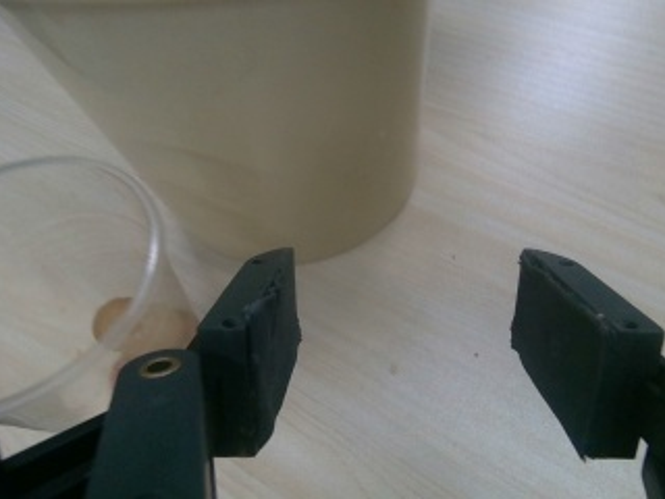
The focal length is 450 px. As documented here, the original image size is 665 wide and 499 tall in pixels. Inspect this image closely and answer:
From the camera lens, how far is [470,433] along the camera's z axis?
165 millimetres

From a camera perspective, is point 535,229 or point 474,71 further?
point 474,71

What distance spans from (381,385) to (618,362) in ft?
0.40

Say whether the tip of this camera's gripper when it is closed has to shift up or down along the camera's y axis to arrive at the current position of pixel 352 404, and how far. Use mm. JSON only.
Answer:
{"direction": "down", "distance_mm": 52}

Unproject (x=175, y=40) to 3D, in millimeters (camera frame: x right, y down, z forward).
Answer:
(-39, -52, 115)

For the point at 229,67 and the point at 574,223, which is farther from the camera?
the point at 574,223

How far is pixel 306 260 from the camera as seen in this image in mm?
210

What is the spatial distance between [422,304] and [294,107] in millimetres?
102

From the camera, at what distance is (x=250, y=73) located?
123 millimetres

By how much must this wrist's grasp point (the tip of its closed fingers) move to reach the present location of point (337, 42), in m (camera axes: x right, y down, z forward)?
(-0.015, -0.064, 0.010)

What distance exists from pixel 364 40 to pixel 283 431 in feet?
0.46

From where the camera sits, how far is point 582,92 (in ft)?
0.83

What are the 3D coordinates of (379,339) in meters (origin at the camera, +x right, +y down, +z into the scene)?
(0.020, 0.038, 0.188)

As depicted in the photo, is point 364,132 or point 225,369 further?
point 364,132

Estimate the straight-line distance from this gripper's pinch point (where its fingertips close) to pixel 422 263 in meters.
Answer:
0.10

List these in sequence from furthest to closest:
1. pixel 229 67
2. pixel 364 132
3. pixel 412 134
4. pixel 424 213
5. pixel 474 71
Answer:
pixel 474 71 > pixel 424 213 > pixel 412 134 > pixel 364 132 > pixel 229 67

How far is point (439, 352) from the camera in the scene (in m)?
0.18

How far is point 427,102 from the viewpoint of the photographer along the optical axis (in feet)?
0.86

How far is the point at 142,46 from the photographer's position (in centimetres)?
11.8

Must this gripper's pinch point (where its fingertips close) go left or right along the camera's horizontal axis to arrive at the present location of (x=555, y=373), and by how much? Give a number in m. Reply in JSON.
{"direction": "right", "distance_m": 0.025}

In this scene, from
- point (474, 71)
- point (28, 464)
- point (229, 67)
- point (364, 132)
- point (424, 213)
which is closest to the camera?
point (28, 464)

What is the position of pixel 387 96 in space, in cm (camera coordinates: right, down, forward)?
(1.9, -5.1, 15.0)

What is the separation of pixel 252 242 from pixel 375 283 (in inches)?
2.24

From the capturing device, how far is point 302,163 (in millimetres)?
156

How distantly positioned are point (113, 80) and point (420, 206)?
0.14 metres

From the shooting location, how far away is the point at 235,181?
0.16 meters
